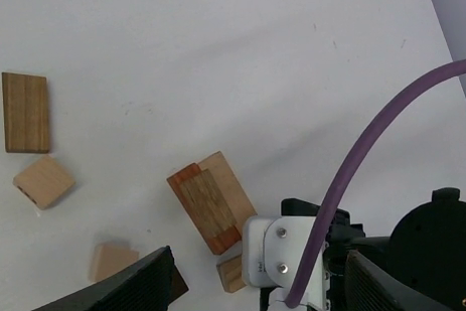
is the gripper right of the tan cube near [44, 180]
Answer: Yep.
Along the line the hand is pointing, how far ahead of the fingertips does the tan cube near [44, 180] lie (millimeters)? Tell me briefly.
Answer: Close to 118 mm.
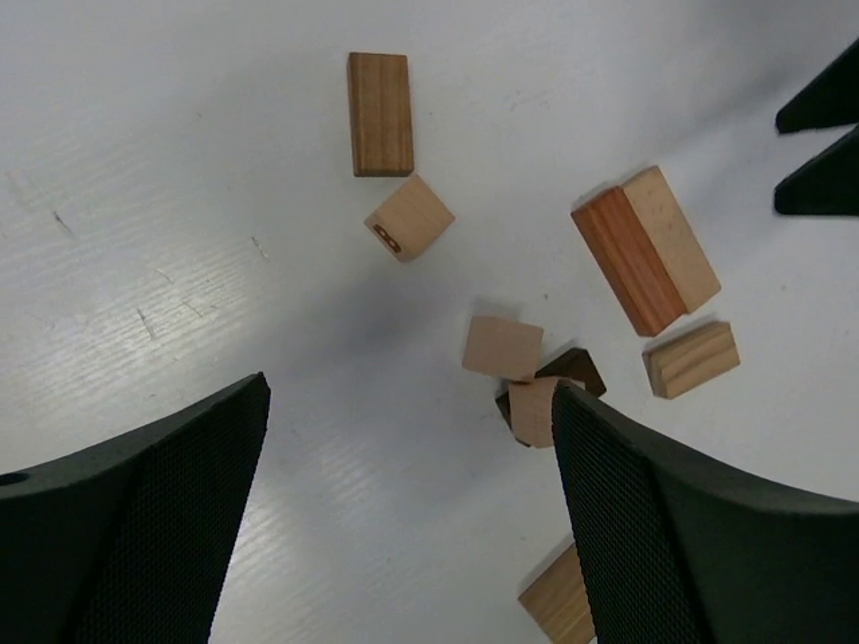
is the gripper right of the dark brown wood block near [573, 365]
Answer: Nope.
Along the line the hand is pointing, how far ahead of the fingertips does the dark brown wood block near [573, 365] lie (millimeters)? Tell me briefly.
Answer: Close to 92 mm.
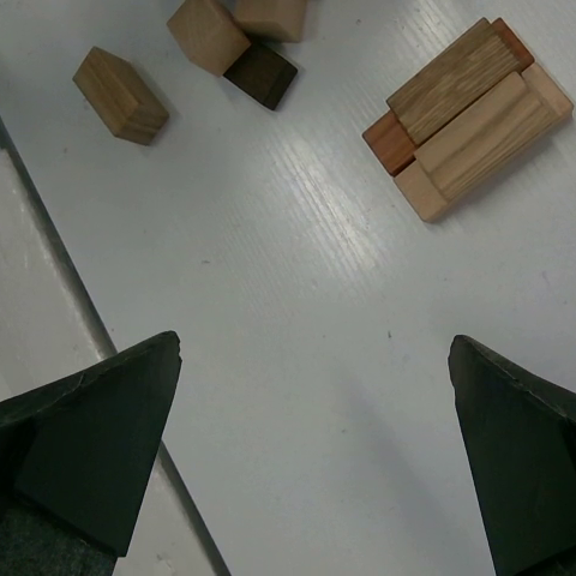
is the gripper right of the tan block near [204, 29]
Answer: Yep.
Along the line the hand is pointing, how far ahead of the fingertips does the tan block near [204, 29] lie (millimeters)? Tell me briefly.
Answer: Close to 198 mm.
